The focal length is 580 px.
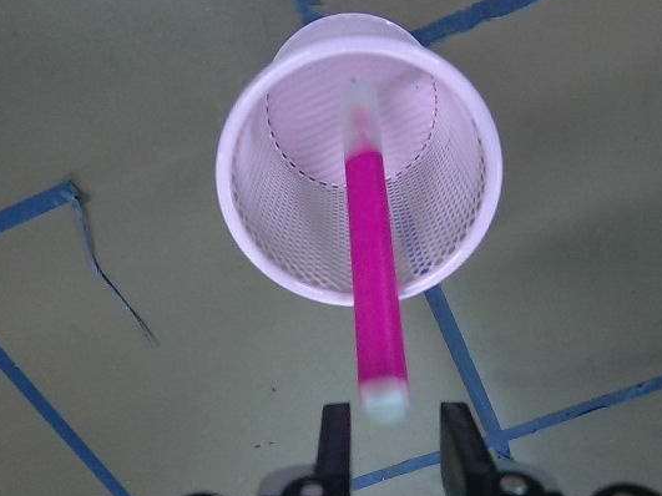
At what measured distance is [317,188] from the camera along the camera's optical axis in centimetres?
27.5

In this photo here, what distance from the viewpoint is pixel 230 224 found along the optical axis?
0.619 ft

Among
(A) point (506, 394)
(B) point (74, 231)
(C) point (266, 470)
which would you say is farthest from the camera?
(C) point (266, 470)

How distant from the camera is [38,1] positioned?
249 mm

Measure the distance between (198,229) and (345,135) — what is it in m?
0.115

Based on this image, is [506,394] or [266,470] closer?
[506,394]

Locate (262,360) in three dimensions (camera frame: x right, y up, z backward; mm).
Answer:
(-39, -65, -337)

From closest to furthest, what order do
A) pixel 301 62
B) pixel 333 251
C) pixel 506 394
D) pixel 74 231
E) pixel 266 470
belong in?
pixel 301 62
pixel 333 251
pixel 74 231
pixel 506 394
pixel 266 470

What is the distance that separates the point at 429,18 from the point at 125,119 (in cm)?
14.6

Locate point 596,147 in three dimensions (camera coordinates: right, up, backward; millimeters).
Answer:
(129, 49, -276)

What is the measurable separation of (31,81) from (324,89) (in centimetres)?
13.2

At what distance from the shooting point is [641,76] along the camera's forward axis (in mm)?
260

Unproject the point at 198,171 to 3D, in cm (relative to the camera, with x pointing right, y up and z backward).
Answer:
(-6.4, 3.7, -28.3)

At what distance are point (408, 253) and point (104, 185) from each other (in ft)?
0.527

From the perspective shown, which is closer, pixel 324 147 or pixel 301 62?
pixel 301 62

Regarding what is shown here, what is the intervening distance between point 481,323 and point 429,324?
0.029 metres

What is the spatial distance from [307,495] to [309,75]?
18.9 cm

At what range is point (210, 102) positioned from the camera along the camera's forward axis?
0.268 metres

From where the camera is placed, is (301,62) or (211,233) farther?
(211,233)

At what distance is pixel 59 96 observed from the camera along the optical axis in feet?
0.877

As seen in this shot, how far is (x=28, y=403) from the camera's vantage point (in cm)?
35.1

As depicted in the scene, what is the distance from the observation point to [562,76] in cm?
26.0

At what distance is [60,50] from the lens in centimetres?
25.8
